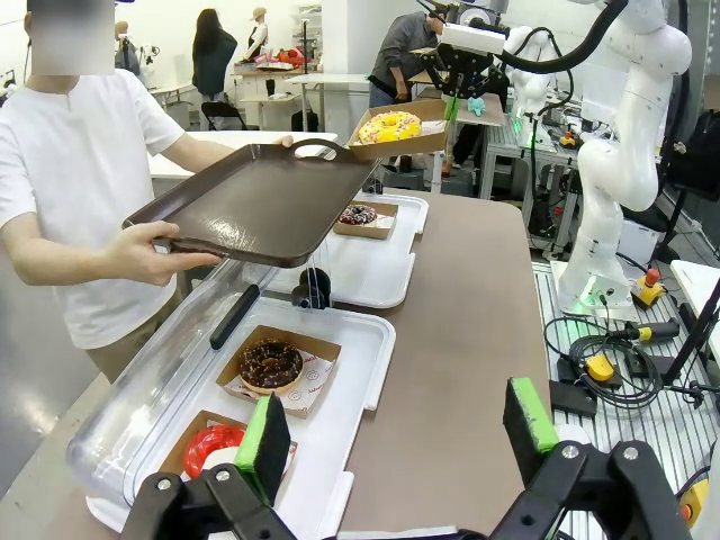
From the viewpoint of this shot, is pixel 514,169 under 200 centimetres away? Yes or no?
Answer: no
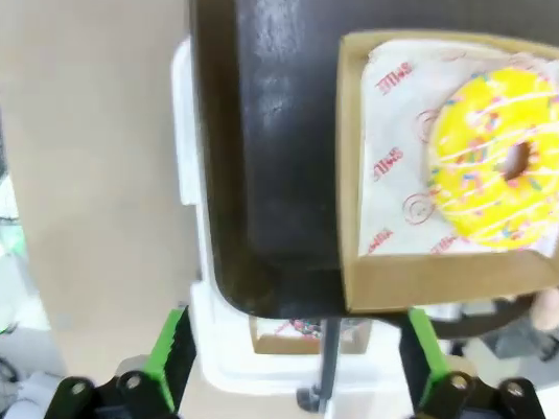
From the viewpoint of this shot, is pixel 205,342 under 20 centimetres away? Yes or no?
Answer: no
